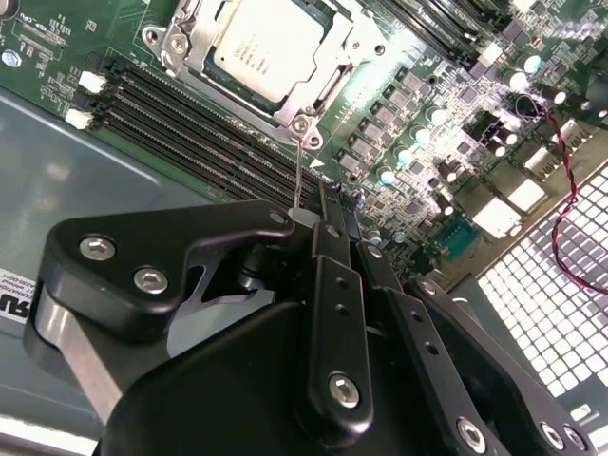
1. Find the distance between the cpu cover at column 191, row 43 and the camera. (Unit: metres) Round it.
~0.17 m
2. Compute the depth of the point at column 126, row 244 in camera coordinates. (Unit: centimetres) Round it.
~8 cm
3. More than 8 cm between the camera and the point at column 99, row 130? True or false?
true
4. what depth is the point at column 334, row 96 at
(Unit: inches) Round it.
~7 in
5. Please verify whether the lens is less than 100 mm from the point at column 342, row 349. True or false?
true
